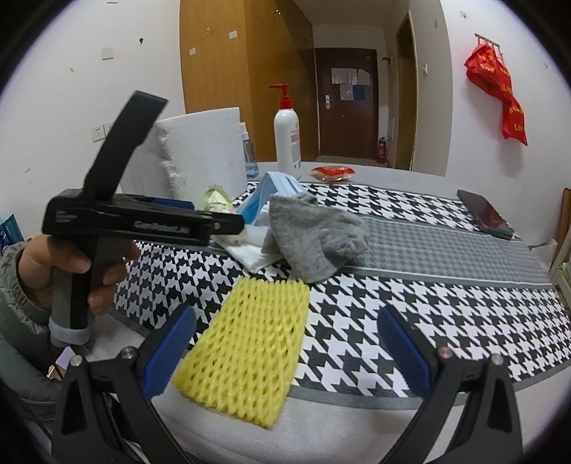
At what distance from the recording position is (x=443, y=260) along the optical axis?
201 mm

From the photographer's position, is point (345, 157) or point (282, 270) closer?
point (282, 270)

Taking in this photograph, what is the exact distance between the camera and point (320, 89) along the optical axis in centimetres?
300.4

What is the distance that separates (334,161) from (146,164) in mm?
3421

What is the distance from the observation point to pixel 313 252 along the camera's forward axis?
0.646 ft

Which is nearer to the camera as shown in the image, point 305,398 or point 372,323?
point 305,398

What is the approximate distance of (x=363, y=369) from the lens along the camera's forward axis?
12.3 centimetres

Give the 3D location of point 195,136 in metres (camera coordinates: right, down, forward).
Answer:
(-0.122, -0.143, 0.252)

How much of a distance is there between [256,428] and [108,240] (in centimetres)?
14.8

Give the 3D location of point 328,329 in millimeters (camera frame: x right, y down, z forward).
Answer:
(32, 66, 154)

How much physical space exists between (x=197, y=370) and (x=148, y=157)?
257mm

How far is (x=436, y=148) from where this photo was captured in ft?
3.681

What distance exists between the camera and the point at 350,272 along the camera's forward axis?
0.204 m

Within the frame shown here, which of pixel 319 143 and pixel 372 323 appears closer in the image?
pixel 372 323

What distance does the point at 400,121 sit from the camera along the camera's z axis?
209.3 cm

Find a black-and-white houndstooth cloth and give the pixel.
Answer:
(458, 315)

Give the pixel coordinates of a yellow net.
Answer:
(246, 350)

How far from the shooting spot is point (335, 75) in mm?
2774

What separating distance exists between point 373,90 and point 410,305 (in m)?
3.872
